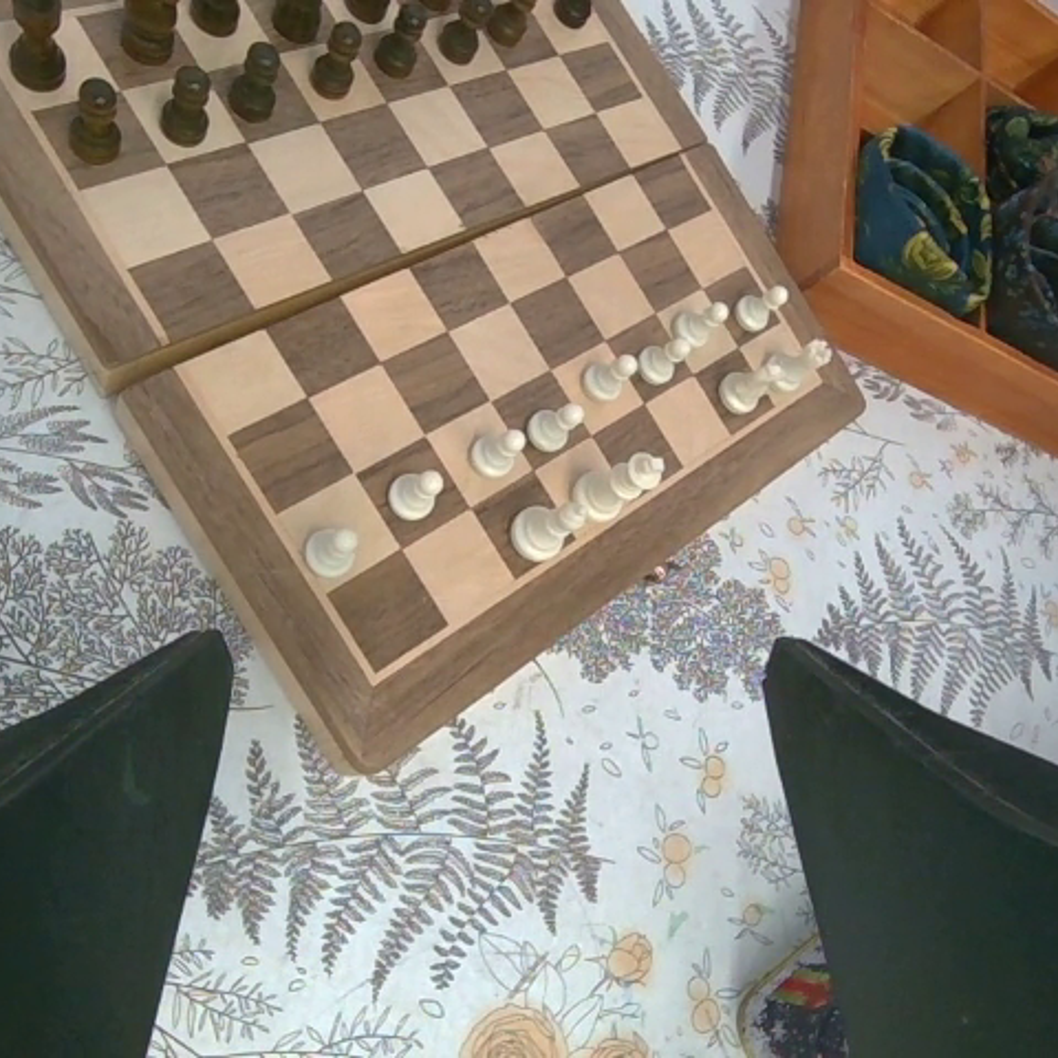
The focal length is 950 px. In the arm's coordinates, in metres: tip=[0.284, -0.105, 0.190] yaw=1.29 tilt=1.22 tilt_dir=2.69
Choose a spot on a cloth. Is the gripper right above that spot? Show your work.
Cloth: at (922, 208)
Spot straight below the gripper: (269, 750)
Gap right in the image ≈ 0.260 m
Gap up in the image ≈ 0.247 m
Image right, in the arm's axes = (cos(yaw), sin(yaw)) = (cos(1.29), sin(1.29)) = (0.277, 0.961)
Image up, in the arm's axes = (-sin(yaw), cos(yaw)) = (-0.961, 0.277)
Move = gap right · image right + gap up · image up = 0.260 · (0.277, 0.961) + 0.247 · (-0.961, 0.277) = (-0.165, 0.318) m
Target = tip + move = (0.284, -0.105) + (-0.165, 0.318) = (0.119, 0.213) m
Distance to move = √((-0.165)² + 0.318²) = 0.358 m
Lined up (within 0.02 m)? 0.358 ≥ 0.02, so no
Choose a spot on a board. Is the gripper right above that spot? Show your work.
Board: at (351, 395)
Spot straight below the gripper: (269, 750)
Gap right in the image ≈ 0.013 m
Gap up in the image ≈ 0.118 m
Image right, in the arm's axes = (cos(yaw), sin(yaw)) = (cos(1.29), sin(1.29)) = (0.277, 0.961)
Image up, in the arm's axes = (-sin(yaw), cos(yaw)) = (-0.961, 0.277)
Move = gap right · image right + gap up · image up = 0.013 · (0.277, 0.961) + 0.118 · (-0.961, 0.277) = (-0.110, 0.045) m
Target = tip + move = (0.284, -0.105) + (-0.110, 0.045) = (0.174, -0.060) m
Distance to move = √((-0.110)² + 0.045²) = 0.119 m
Lined up (within 0.02 m)? 0.119 ≥ 0.02, so no
